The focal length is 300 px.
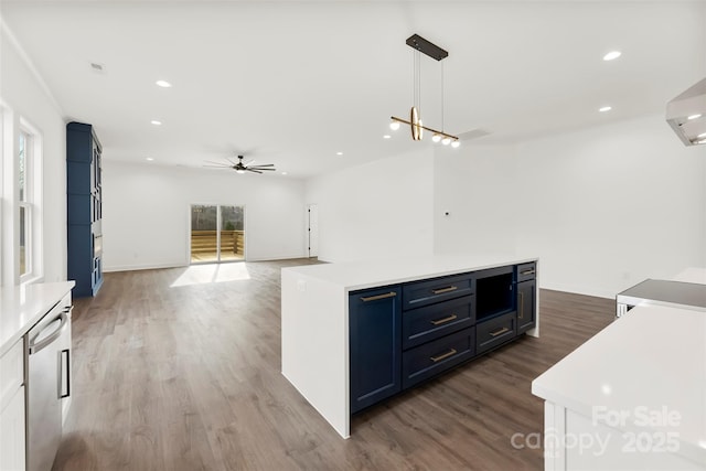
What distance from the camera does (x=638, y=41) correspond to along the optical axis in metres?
2.62

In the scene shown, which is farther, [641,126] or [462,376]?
[641,126]

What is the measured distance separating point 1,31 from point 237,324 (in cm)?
337

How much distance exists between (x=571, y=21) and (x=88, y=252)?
695cm

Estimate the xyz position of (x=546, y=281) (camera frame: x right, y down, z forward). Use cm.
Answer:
(369, 88, 579)

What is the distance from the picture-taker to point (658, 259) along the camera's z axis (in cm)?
454

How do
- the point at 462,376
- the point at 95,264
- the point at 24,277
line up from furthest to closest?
the point at 95,264 → the point at 24,277 → the point at 462,376

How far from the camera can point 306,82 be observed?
3.40 meters

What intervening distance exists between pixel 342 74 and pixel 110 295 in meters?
5.40

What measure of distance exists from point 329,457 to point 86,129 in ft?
19.8

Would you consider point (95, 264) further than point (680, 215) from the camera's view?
Yes

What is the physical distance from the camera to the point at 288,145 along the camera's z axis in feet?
20.4

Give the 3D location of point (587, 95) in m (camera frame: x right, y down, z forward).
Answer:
(2.86, -1.71, 3.71)

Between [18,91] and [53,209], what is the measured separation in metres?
1.87

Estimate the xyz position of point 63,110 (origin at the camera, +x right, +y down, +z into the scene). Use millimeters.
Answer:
(-4100, -1765, 4305)

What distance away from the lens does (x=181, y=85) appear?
3.46 metres

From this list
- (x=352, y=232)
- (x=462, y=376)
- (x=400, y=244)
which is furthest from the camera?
(x=352, y=232)

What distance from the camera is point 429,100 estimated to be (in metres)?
3.95

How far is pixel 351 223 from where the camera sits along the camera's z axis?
877 cm

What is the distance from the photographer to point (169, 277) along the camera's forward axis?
23.3 feet

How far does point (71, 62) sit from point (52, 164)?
1.80 m

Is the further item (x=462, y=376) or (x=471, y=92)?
(x=471, y=92)

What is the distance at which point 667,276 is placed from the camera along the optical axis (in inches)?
176
